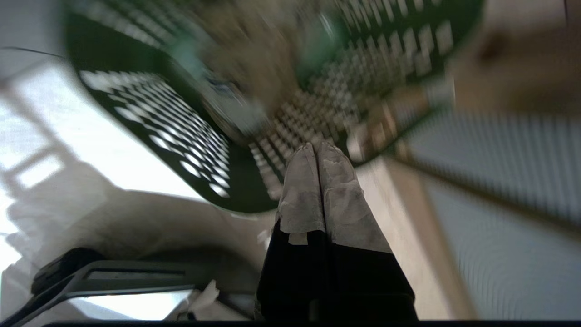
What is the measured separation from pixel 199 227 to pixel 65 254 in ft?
0.81

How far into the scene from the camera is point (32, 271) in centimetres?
56.2

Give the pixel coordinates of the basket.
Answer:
(173, 136)

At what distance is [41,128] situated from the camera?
0.51 m

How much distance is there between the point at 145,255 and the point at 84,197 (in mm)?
165

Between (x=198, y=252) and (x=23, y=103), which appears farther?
(x=198, y=252)

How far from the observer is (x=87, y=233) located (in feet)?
1.86

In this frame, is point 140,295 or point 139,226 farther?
point 139,226

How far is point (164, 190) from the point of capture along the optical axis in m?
0.59

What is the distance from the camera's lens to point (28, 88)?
0.50 meters

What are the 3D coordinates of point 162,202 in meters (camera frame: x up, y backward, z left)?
(-0.078, -0.592, 0.252)

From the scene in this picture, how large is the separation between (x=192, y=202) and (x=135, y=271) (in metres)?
0.19

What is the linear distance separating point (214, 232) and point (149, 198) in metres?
0.15

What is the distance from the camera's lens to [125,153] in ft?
1.81

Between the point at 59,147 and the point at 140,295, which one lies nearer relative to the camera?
the point at 140,295

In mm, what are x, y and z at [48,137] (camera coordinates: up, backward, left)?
(45, -518, 422)

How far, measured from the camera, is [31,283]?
0.56 m

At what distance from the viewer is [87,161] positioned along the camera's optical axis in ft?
1.77
